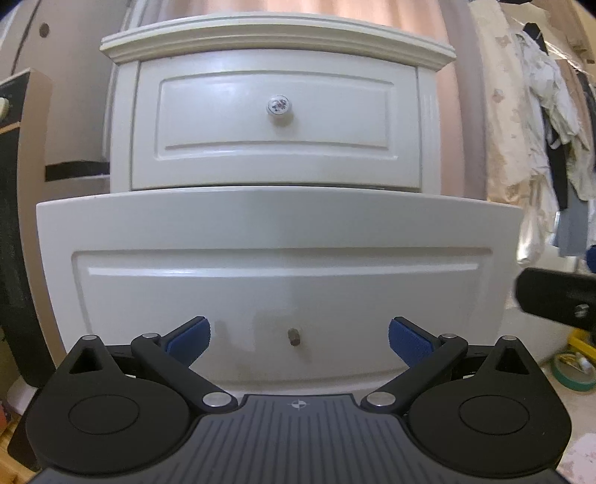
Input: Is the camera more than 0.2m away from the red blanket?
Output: This photo doesn't show any red blanket.
Input: I want to know how far the flowered knob is from the camera. (in m)
Output: The camera is 0.301m from the flowered knob.
Input: In this picture, how far from the camera is point (x=140, y=80)? (in m)
Output: 0.287m.
